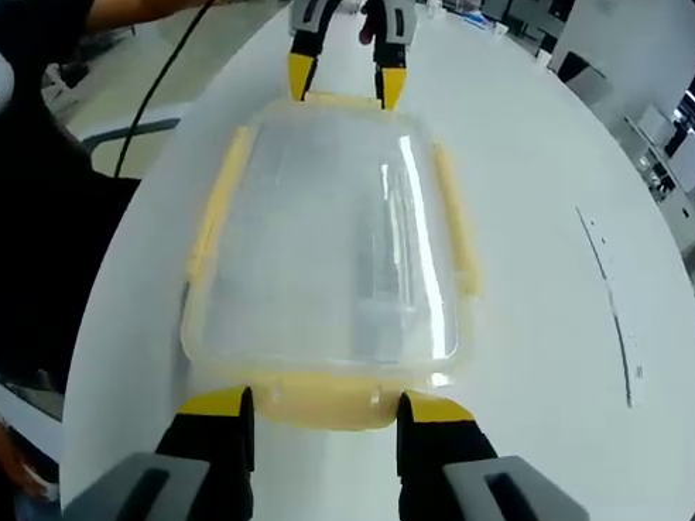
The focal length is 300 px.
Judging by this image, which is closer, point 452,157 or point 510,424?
point 510,424

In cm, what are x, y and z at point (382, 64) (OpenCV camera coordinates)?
(3.1, -15.8, 20.2)

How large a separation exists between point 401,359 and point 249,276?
127 mm

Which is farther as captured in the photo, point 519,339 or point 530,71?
point 530,71

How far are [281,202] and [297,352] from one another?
129 millimetres

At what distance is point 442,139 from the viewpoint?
36.6cm

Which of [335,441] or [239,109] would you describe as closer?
[335,441]

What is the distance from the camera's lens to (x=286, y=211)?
0.248 metres

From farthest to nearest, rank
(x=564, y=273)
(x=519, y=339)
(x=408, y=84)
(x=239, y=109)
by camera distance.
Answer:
(x=408, y=84), (x=239, y=109), (x=564, y=273), (x=519, y=339)

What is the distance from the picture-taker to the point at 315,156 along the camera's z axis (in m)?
0.275

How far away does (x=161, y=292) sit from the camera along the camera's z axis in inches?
7.85

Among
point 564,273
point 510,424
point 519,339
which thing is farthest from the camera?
point 564,273

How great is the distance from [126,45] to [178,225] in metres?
3.835

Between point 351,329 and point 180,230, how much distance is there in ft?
0.551

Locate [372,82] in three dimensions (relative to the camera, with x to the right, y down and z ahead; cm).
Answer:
(4.5, -29.1, 42.5)

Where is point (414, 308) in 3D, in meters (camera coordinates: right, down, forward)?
(0.051, 0.036, 0.221)

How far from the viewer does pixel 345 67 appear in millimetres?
448

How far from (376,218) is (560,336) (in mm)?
223

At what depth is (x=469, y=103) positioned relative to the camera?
45.6 centimetres

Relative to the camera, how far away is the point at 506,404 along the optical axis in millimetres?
198

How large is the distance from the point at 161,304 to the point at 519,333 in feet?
0.993

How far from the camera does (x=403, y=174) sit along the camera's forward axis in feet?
0.914

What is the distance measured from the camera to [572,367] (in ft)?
0.731
